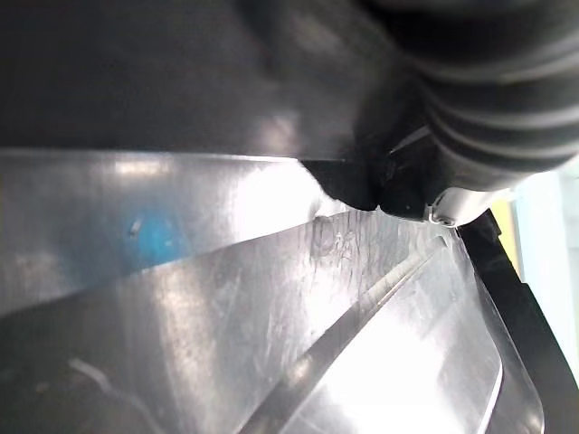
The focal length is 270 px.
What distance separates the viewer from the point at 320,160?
0.207 ft

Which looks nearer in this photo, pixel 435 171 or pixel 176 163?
pixel 176 163

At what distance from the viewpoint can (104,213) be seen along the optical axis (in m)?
0.033

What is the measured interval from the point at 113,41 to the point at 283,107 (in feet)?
0.083

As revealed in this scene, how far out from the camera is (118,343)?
32 millimetres

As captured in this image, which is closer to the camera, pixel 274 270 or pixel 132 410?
pixel 132 410

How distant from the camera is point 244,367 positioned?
44 millimetres

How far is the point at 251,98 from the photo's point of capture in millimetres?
43

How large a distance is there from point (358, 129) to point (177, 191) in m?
0.040

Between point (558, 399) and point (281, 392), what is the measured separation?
0.733 feet

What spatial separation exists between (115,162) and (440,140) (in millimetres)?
54

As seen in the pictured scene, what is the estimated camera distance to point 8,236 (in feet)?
0.087

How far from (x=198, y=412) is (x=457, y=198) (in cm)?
6.9

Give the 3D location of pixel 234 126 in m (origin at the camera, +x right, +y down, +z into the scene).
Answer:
(-0.010, -0.016, 0.044)

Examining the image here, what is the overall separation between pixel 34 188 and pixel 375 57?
1.91 inches

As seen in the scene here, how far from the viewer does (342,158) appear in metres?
0.069

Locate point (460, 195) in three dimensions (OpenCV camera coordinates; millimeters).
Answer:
(40, -7, 66)

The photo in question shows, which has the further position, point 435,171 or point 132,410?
point 435,171

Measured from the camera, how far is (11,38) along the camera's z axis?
23 mm

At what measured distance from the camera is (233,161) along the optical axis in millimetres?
48

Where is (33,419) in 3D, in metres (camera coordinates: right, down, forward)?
(-0.026, 0.019, 0.026)
